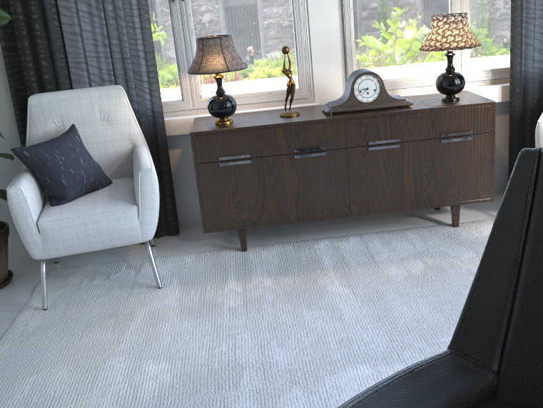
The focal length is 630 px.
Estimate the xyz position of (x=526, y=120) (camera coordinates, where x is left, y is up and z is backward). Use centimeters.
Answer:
(-134, 44, -327)

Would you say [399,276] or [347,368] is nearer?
[347,368]

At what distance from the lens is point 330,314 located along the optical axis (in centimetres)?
237

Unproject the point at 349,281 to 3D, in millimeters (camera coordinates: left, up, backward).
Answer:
(-323, -322, -2621)

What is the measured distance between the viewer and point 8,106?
3.23 meters

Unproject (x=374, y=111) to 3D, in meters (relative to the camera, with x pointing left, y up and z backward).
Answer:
(-0.48, 0.43, -2.90)

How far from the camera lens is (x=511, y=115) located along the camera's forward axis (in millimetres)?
3246

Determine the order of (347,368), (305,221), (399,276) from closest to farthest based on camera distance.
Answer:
1. (347,368)
2. (399,276)
3. (305,221)

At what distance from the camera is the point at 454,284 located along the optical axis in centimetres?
250

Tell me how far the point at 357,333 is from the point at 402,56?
1665 millimetres

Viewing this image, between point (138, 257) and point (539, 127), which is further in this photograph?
point (138, 257)

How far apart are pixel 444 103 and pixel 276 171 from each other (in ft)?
2.80

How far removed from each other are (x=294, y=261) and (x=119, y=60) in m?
1.27

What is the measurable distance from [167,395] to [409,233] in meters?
1.53

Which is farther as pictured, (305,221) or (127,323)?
(305,221)

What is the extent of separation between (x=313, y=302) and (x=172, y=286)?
65 cm

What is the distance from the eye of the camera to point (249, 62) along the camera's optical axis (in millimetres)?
3244

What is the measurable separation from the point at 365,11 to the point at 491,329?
2293mm

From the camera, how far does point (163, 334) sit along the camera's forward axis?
2351 mm

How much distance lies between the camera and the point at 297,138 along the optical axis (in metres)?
2.85

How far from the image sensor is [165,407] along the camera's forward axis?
75.6 inches

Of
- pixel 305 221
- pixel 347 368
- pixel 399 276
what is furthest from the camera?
pixel 305 221

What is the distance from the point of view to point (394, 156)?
2.91 metres
